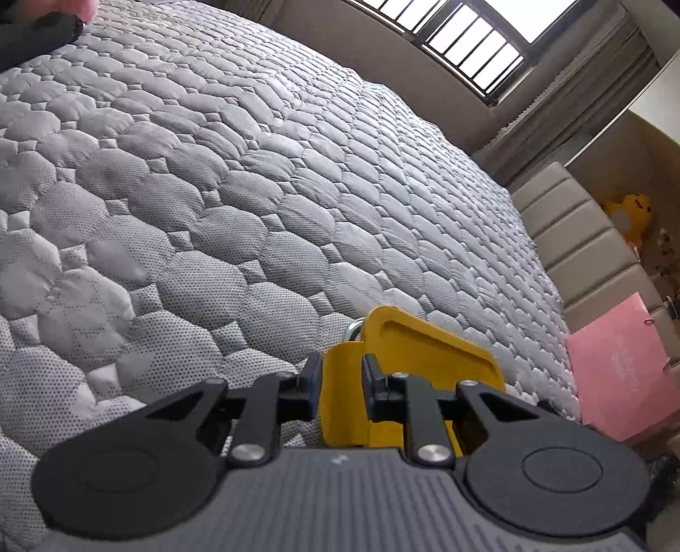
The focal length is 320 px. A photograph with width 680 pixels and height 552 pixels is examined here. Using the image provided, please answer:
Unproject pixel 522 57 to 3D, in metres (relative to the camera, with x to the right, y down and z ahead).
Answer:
(1.241, -1.564, 1.449)

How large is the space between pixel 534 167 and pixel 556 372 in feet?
5.883

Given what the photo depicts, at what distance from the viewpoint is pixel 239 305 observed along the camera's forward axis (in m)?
0.248

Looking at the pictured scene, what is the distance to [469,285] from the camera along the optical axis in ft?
1.656

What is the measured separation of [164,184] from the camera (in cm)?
26.5

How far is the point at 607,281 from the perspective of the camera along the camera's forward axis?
0.758 m

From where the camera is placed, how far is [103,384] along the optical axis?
15.3 centimetres

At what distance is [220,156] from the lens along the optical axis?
1.110 feet

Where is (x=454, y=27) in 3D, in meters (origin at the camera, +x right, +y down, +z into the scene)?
(0.731, -1.664, 1.414)

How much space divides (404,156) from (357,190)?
1.048ft

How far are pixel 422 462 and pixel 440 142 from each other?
3.897 ft

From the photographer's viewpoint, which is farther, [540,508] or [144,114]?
[144,114]

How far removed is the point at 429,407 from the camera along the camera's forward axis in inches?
3.24

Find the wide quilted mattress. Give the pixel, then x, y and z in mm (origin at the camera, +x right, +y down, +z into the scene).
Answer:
(255, 191), at (-94, -106, 331)

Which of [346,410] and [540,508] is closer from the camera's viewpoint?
[540,508]

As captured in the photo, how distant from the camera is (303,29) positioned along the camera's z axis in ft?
4.822

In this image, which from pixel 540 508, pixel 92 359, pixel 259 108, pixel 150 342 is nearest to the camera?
pixel 540 508

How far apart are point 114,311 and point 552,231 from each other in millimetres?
1353
